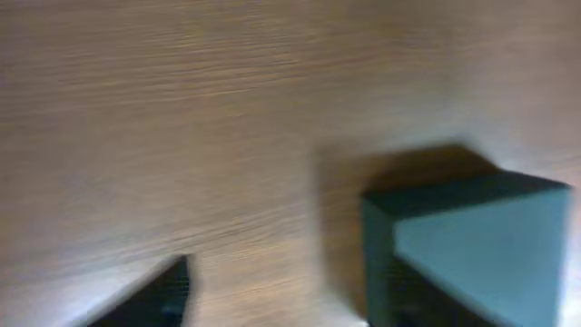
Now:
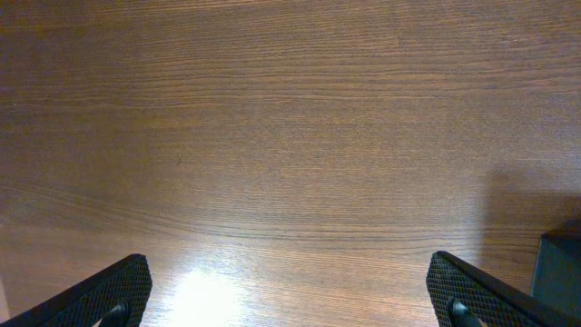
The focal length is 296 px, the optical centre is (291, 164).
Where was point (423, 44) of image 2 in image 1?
[231, 40]
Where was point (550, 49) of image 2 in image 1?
[333, 40]
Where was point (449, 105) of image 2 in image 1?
[267, 96]
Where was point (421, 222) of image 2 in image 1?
[268, 207]
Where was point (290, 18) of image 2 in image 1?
[83, 19]
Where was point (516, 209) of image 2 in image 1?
[338, 176]
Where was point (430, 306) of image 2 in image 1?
[293, 279]
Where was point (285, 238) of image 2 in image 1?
[137, 259]
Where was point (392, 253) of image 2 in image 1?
[249, 242]
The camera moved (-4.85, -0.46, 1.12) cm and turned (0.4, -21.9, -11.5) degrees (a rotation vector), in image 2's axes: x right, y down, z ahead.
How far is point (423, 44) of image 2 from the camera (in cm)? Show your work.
Same point in image 1: (231, 40)
Lens distortion: small
Corrected for the turn = (231, 40) rotated by (-0.4, 21.9, 11.5) degrees = (371, 43)
Parallax in x = 371 - 423 = -52 px
Pixels from centre = 371 - 291 = 80 px
Depth = (focal length × move right - pixels from centre × move ahead) / parallax = (296 × (-4.85) - 80 × 1.12) / (-52) = (-1435.6 - 89.6) / (-52) = -1525.2 / (-52) = 29.3 cm
